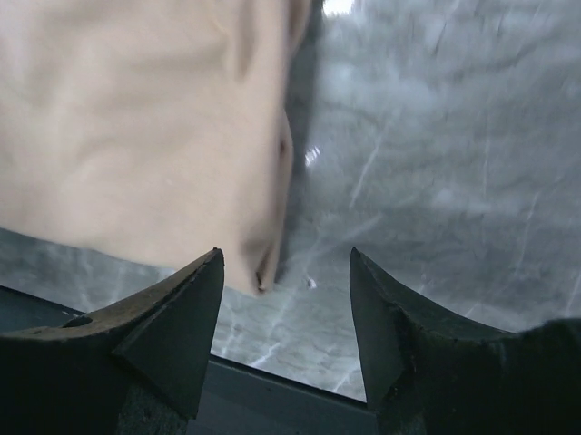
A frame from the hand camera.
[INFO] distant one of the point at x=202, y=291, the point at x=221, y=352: The point at x=221, y=352
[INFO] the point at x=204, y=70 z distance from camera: 6.0 inches
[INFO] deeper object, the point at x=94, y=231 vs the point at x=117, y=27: The point at x=94, y=231
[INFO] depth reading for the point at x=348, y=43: 5.6 inches
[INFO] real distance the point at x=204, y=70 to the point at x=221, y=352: 6.7 inches
